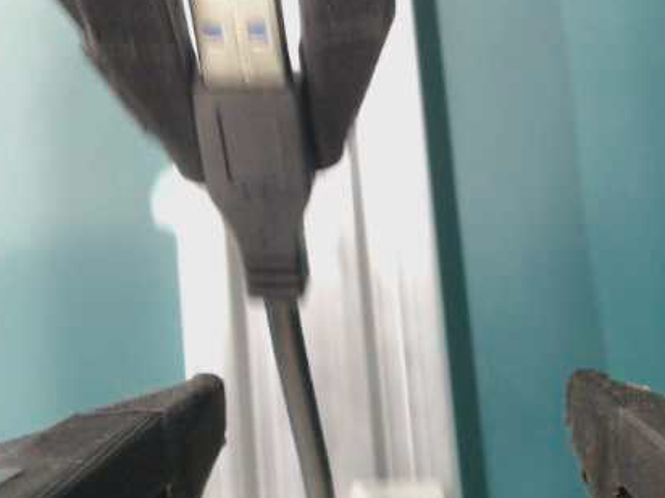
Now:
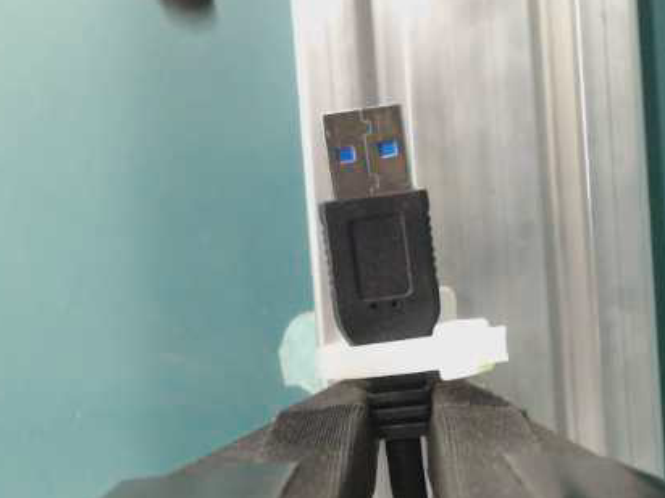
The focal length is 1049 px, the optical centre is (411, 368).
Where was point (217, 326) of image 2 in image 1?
[97, 176]
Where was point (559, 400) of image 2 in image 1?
[362, 223]
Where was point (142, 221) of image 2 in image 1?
[43, 99]
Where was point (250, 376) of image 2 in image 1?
[123, 213]
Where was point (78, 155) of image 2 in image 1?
out of view
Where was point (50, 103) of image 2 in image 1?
out of view
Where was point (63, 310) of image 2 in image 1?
out of view
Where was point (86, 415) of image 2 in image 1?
out of view
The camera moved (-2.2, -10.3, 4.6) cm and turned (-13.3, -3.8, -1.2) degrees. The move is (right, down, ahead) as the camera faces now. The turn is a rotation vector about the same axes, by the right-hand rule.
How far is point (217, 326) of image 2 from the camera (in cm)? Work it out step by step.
Match in image 1: (97, 176)
Lens distortion: small
Corrected for the turn = (97, 176) rotated by (13.3, 3.8, 1.2) degrees = (159, -92)
Shift in y = -92 − 326 = -418 px
Pixels from centre = -92 − 368 = -460 px
Depth = (focal length × move down − pixels from centre × move ahead) / shift = (1049 × (-10.3) − (-460) × 4.6) / (-418) = (-10804.7 − (-2116)) / (-418) = -8688.7 / (-418) = 20.8 cm
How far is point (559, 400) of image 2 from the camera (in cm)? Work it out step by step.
Match in image 1: (362, 223)
Lens distortion: small
Corrected for the turn = (362, 223) rotated by (13.3, 3.8, 1.2) degrees = (437, -38)
Shift in y = -38 − 400 = -438 px
Pixels from centre = -38 − 368 = -406 px
Depth = (focal length × move down − pixels from centre × move ahead) / shift = (1049 × (-10.3) − (-406) × 4.6) / (-438) = (-10804.7 − (-1867.6)) / (-438) = -8937.1 / (-438) = 20.4 cm
